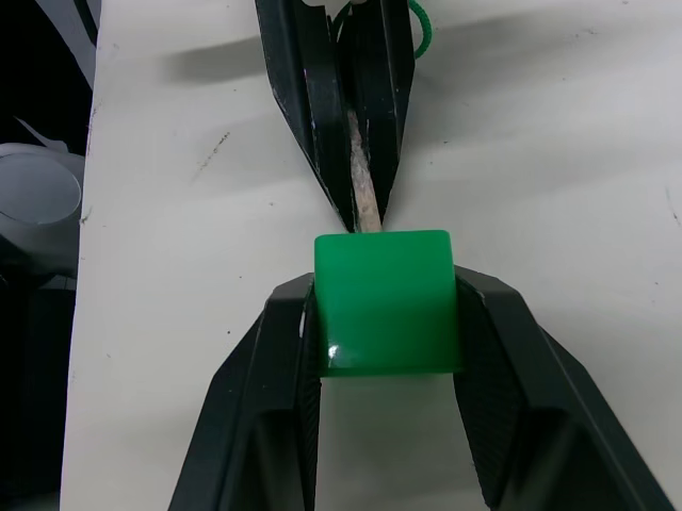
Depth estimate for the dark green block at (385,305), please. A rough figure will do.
0.08 m
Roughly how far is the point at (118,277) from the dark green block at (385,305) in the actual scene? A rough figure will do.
0.08 m
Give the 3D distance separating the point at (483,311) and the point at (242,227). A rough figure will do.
0.07 m
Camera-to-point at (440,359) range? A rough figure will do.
0.08 m
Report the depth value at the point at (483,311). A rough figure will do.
0.07 m
